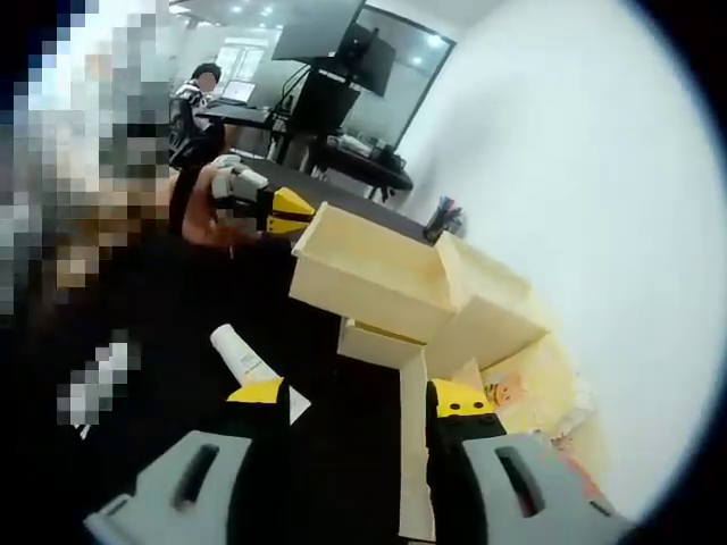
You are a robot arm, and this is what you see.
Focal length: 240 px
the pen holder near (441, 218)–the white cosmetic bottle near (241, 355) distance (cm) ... 64.3
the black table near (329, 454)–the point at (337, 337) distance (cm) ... 14.6
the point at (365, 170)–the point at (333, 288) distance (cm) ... 123.1
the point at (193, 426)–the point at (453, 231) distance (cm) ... 72.8
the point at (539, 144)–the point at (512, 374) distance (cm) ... 57.2
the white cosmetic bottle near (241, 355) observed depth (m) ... 0.198
